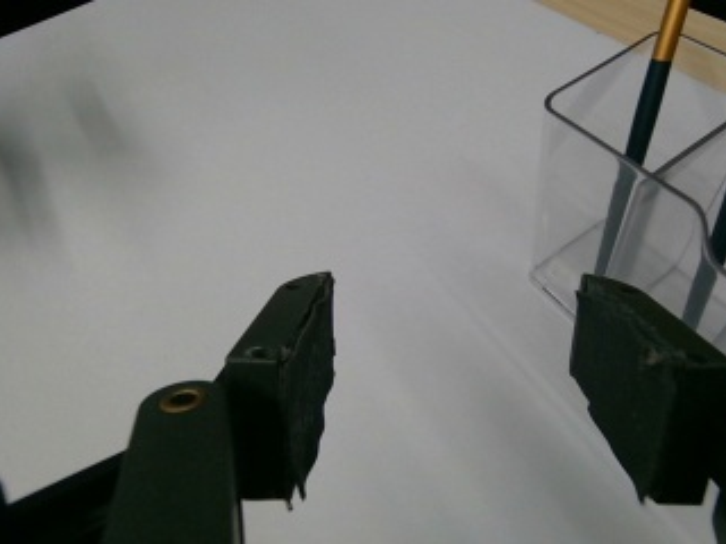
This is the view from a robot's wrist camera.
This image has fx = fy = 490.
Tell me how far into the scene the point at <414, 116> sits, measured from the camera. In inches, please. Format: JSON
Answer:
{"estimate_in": 12.5}
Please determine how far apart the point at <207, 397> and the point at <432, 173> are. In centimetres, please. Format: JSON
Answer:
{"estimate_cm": 23.7}
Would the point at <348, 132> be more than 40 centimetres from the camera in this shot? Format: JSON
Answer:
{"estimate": false}
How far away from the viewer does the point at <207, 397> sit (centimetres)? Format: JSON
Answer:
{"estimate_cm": 6.9}
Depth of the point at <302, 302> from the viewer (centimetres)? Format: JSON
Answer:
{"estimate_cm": 8.8}
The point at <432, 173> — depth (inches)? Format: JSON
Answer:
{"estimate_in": 11.2}
